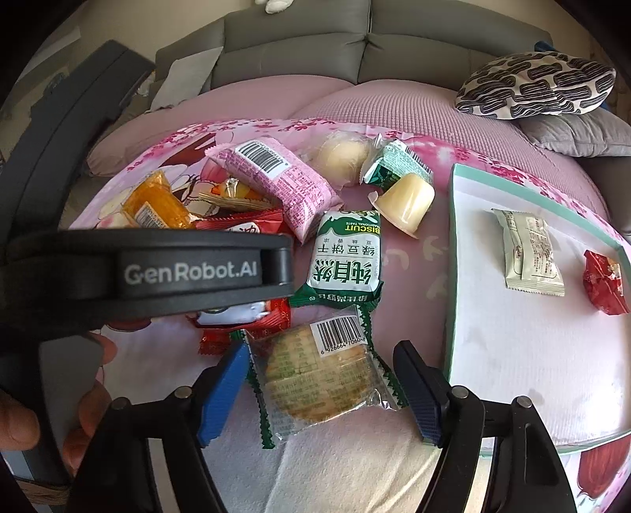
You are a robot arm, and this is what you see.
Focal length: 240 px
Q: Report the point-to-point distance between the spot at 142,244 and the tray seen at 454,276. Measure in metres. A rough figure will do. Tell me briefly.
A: Looks like 0.15 meters.
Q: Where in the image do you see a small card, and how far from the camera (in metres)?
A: The camera can't see the small card from here.
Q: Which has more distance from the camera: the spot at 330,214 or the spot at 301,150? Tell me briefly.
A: The spot at 301,150 is the farther one.
